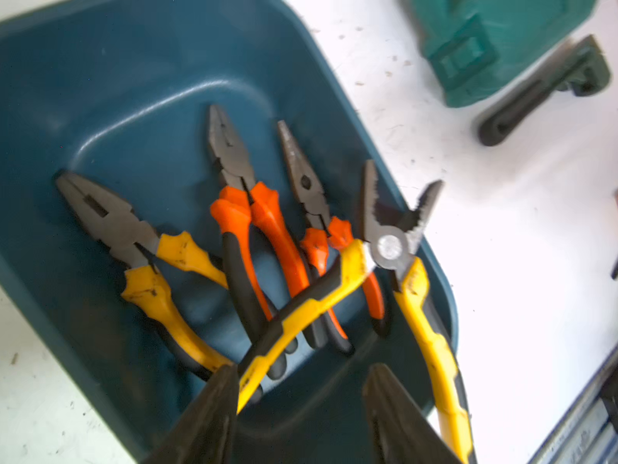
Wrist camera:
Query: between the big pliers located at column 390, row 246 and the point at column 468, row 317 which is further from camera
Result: The point at column 468, row 317
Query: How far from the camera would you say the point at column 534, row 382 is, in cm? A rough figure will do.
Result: 27 cm
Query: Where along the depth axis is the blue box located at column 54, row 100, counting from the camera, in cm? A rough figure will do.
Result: 13 cm
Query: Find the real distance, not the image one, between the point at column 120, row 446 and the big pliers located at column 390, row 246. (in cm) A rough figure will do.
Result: 19 cm
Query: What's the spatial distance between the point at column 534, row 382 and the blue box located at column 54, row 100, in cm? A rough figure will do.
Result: 44 cm
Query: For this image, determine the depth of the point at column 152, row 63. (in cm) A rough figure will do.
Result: 14 cm
